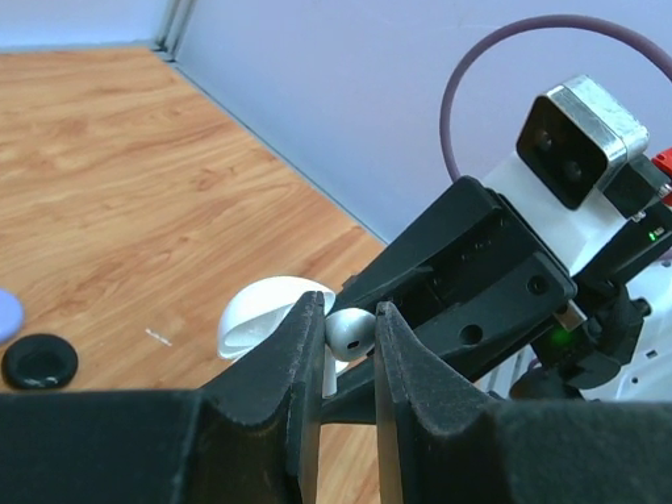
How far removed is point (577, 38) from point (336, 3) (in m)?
0.344

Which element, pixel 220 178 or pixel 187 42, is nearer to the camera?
pixel 220 178

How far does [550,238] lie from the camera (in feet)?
0.722

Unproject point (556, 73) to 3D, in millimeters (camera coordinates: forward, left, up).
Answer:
(661, -291, 236)

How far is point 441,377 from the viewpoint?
0.088 m

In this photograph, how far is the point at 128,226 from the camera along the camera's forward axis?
53.3 cm

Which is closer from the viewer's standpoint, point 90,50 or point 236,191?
point 236,191

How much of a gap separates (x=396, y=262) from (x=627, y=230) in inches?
5.17

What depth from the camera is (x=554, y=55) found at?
65.5 centimetres

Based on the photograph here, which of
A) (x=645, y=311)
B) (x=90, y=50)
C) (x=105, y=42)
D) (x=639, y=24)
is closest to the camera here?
(x=645, y=311)

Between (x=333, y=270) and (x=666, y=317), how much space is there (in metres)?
0.394

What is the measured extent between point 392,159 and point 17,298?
1.814 ft

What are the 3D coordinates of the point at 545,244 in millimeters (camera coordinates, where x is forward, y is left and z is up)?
(221, -91, 3)

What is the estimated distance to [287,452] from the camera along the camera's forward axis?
2.39 inches

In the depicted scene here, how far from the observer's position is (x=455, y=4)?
0.684 metres

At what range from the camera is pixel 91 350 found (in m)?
0.420

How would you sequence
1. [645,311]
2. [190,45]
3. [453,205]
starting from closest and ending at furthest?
[453,205]
[645,311]
[190,45]

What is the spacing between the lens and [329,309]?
0.201 meters

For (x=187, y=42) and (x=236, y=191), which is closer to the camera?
(x=236, y=191)

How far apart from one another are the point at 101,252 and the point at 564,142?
1.420 ft

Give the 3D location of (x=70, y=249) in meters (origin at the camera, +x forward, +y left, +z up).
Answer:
(0.479, 0.245, 0.003)

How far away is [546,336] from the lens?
32.2cm

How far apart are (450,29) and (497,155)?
18.8cm
